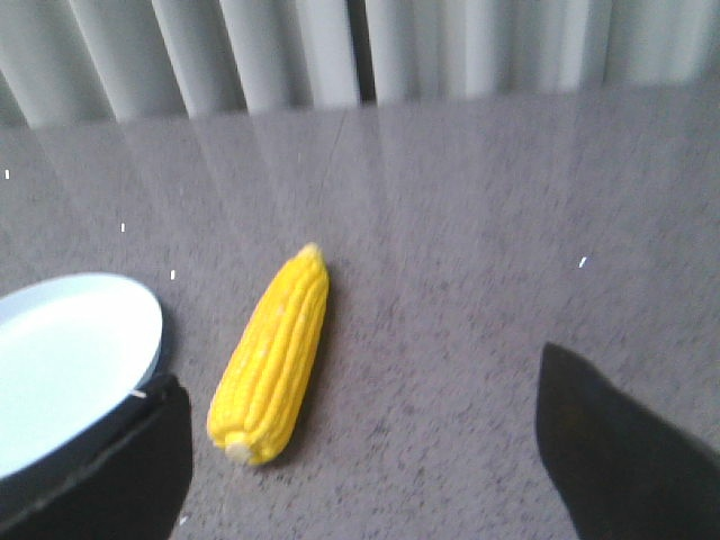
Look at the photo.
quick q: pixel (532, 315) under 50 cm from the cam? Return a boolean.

true

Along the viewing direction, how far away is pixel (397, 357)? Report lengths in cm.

37.9 cm

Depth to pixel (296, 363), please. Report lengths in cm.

33.7 cm

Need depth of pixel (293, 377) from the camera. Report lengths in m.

0.330 m

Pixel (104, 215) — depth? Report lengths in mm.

579 mm

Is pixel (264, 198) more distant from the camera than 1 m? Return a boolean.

false

